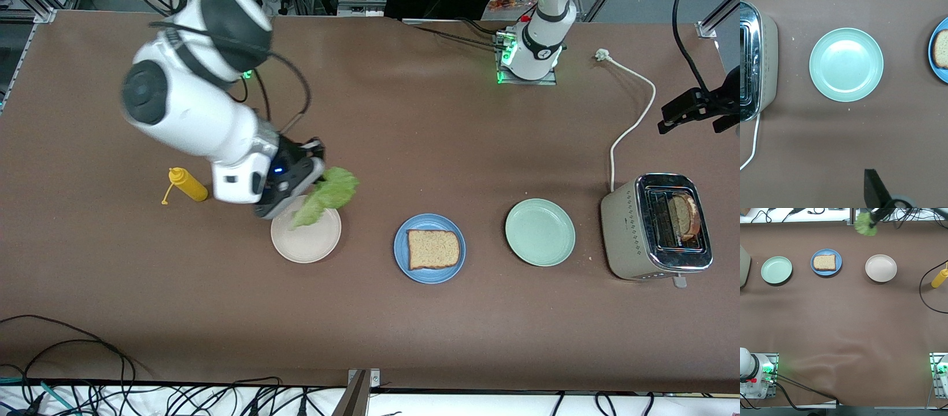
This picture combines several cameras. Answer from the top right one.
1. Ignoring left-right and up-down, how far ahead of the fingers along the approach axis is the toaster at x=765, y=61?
roughly 307 mm
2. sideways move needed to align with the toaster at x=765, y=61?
left: 95 mm
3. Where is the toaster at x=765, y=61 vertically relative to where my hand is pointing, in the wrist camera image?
up: 100 mm
